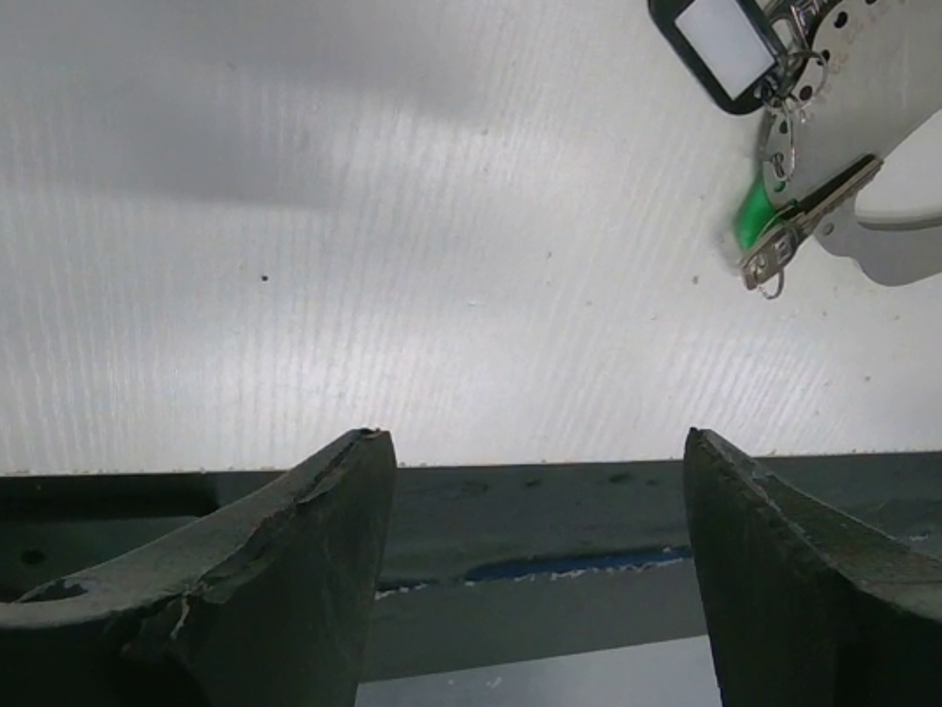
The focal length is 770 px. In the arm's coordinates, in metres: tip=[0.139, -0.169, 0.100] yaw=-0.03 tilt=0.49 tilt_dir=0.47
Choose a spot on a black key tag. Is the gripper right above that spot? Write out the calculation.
Black key tag: pixel (700, 2)
Where the gripper would land: (424, 271)
Offset right in the image ≈ 0.071 m
Offset up in the image ≈ 0.061 m
Image right, in the arm's axes = (cos(yaw), sin(yaw)) = (cos(-0.03), sin(-0.03)) = (1.000, -0.030)
Image up, in the arm's axes = (-sin(yaw), cos(yaw)) = (0.030, 1.000)
Move = offset right × image right + offset up × image up = 0.071 × (1.000, -0.030) + 0.061 × (0.030, 1.000) = (0.073, 0.059) m
Target = tip + move = (0.139, -0.169) + (0.073, 0.059) = (0.212, -0.110) m
Distance to move = √(0.073² + 0.059²) = 0.094 m
Lined up (within 0.02 m)? 0.094 ≥ 0.02, so no
